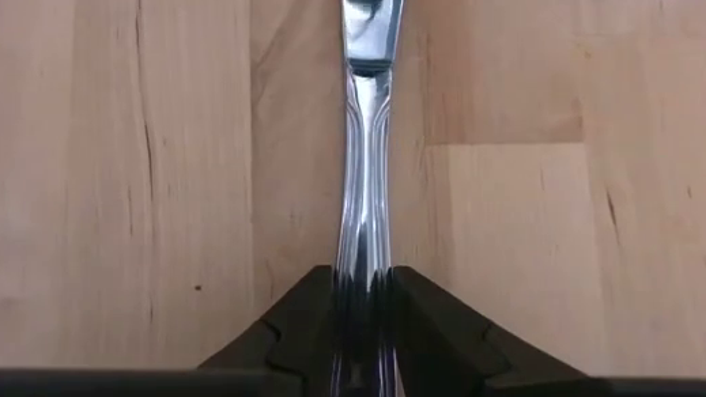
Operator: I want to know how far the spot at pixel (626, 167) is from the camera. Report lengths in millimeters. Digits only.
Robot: 129
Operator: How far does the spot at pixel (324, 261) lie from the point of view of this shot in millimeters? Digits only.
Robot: 115
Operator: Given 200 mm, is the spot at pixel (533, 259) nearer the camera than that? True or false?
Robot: true
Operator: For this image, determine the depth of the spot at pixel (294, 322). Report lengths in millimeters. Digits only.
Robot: 71
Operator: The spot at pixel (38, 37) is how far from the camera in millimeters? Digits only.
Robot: 115
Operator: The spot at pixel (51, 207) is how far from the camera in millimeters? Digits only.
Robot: 108
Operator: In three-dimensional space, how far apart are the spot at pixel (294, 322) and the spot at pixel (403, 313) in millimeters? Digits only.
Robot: 30
